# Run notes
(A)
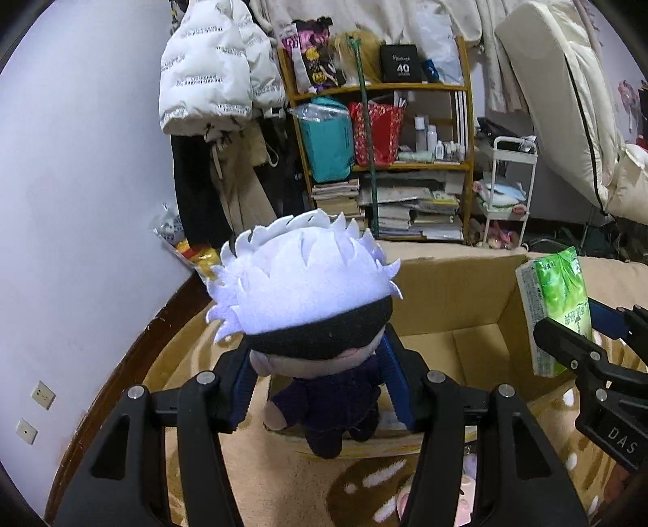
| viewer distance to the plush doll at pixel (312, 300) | 82 mm |
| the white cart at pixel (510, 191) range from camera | 740 mm |
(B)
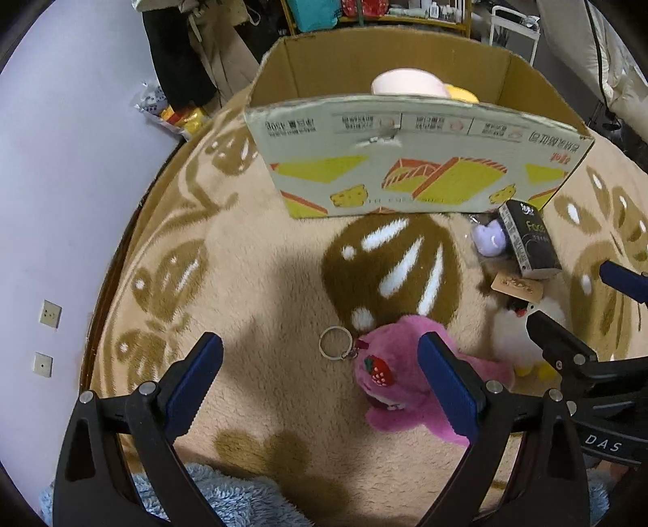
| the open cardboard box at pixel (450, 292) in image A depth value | 233 mm |
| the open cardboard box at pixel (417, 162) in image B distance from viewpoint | 139 mm |
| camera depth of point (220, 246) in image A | 968 mm |
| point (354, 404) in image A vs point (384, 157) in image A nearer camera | point (354, 404) in image A |
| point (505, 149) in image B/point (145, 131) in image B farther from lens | point (145, 131) in image B |
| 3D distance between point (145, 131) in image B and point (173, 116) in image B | 172 mm |
